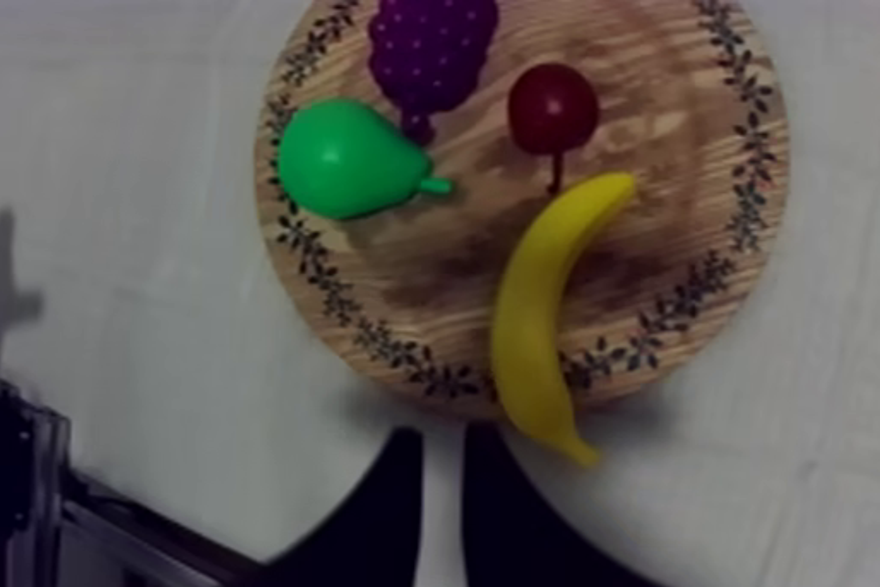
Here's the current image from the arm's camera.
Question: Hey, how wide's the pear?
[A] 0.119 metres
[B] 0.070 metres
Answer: [B]

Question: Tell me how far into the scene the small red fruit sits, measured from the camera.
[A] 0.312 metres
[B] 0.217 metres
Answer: [A]

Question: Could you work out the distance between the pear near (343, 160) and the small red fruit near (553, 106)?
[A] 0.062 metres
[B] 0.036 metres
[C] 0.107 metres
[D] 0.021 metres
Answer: [C]

